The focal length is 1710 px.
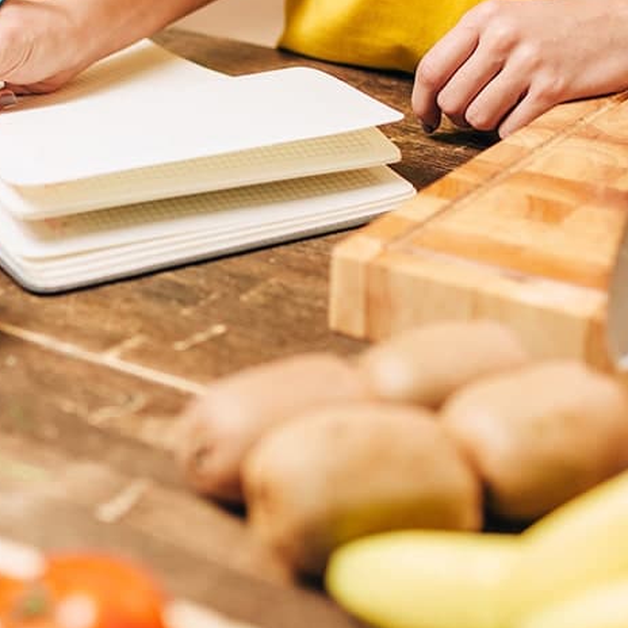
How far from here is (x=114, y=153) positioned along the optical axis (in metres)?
1.03

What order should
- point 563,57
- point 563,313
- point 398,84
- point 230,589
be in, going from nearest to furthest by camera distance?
point 230,589
point 563,313
point 563,57
point 398,84

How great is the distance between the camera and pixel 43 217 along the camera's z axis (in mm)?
1009

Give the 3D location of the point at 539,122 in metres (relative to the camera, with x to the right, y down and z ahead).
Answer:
(0.15, -0.13, 1.13)

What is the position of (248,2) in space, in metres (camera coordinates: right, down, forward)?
(-0.09, -0.45, 2.44)

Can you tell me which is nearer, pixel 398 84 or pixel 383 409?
pixel 383 409

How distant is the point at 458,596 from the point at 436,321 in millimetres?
278

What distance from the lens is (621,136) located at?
43.6 inches

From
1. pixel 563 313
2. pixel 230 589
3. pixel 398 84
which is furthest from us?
pixel 398 84

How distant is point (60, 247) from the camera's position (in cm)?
100

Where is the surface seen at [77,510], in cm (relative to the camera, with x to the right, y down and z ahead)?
(-10, 9, 77)

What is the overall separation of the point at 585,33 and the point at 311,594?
0.59 meters

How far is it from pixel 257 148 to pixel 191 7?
0.38 metres

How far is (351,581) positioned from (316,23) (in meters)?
0.84

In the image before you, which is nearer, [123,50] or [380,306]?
[380,306]

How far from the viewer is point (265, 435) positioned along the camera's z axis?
2.45 ft

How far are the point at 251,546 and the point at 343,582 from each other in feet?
0.23

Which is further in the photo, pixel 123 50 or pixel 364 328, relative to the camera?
pixel 123 50

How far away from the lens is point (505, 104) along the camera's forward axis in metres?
1.17

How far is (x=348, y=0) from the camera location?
55.8 inches

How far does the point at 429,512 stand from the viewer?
71 centimetres

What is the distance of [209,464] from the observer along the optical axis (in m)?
0.75

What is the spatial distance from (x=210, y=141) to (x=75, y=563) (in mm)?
500
